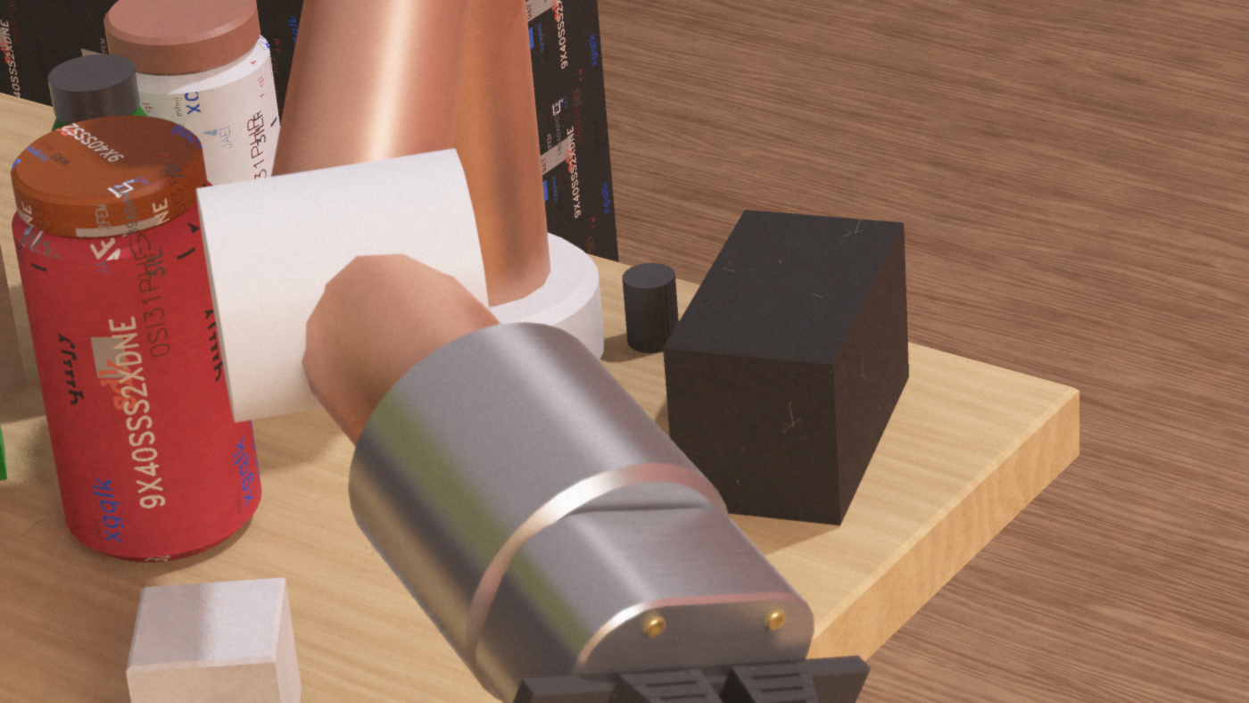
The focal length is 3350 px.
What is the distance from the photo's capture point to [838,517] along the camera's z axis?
1.088m

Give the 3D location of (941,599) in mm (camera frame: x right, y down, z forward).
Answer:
(237, 185, 2505)

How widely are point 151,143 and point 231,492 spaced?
0.119 meters

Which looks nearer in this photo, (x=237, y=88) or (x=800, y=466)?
(x=800, y=466)

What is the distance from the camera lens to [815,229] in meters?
1.136

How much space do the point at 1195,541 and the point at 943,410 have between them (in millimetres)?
1443

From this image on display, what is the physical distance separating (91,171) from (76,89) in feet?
0.363

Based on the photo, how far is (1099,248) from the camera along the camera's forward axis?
9.702 feet

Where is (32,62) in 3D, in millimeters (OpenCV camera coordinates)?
(-481, -235, 2725)

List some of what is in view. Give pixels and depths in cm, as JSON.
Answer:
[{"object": "cap", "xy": [649, 306], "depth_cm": 118.7}, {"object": "cube", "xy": [214, 644], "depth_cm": 98.0}]

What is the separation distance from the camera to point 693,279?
2.961 meters

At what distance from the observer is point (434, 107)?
2.914ft

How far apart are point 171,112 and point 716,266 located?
0.215 m

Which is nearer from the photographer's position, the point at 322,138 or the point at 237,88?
the point at 322,138

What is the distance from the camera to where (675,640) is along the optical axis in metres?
0.735

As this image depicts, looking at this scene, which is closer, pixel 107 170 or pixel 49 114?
pixel 107 170

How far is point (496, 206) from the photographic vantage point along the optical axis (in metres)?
1.145

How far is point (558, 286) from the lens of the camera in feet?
3.842
